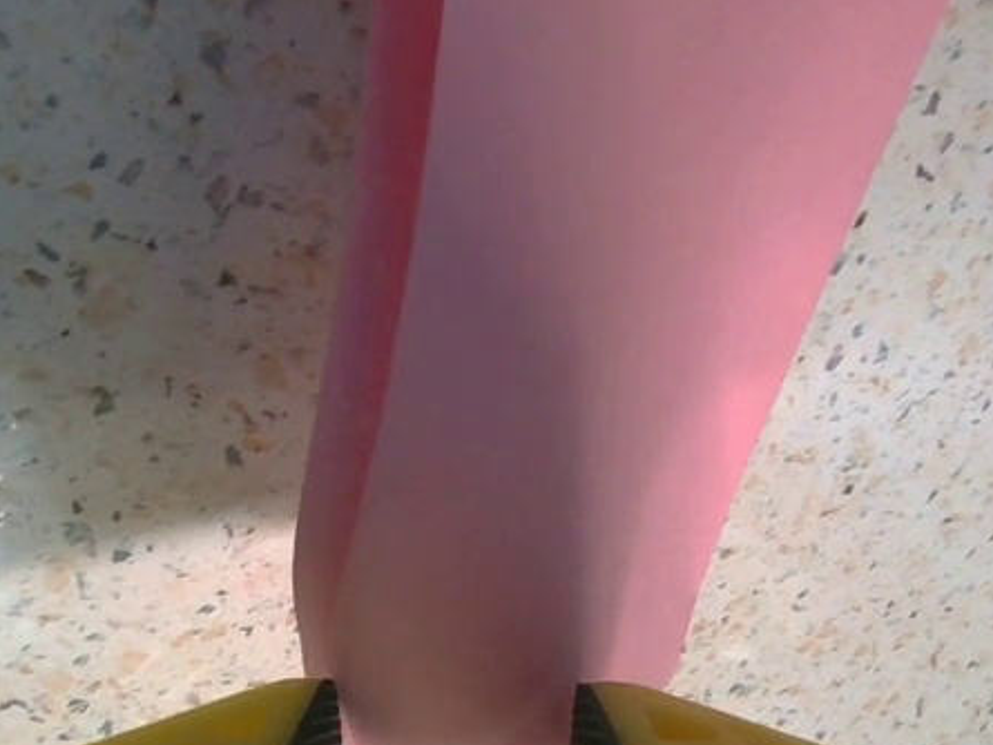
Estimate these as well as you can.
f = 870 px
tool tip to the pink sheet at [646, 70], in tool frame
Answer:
Right by 0.018 m, up by 0.063 m and forward by 0.023 m.
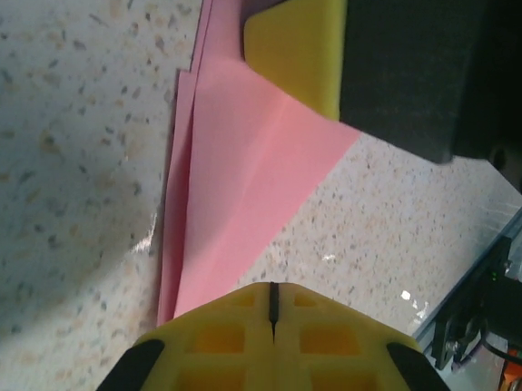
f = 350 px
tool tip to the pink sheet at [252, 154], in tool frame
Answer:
Left by 0.008 m, up by 0.021 m and forward by 0.049 m.
